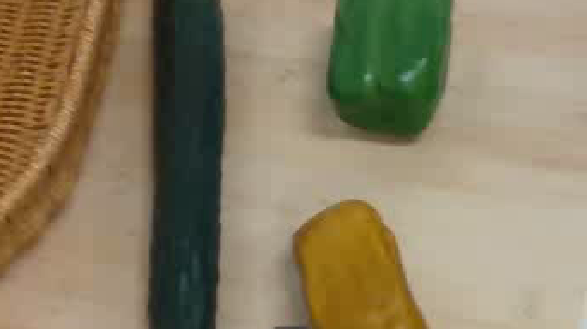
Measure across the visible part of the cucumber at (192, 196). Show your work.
True span ≈ 3.4 cm
Opposite edges: (155, 196), (219, 197)
Span in the image = sqrt((219 - 155)^2 + (197 - 196)^2) = 64 px
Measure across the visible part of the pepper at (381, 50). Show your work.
True span ≈ 6.2 cm
Opposite edges: (331, 44), (447, 58)
Span in the image = sqrt((447 - 331)^2 + (58 - 44)^2) = 117 px
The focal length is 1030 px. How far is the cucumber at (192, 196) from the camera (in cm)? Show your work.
Depth = focal length * true span / span in the image = 1030 * 3.4 / 64 = 54.7 cm
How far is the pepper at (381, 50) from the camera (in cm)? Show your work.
Depth = focal length * true span / span in the image = 1030 * 6.2 / 117 = 54.6 cm
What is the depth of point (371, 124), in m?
0.57
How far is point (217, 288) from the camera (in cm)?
53.4
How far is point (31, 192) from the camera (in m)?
0.52
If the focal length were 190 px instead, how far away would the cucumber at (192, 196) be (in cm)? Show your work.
Depth = focal length * true span / span in the image = 190 * 3.4 / 64 = 10.1 cm
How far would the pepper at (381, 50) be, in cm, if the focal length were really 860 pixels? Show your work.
Depth = focal length * true span / span in the image = 860 * 6.2 / 117 = 45.6 cm
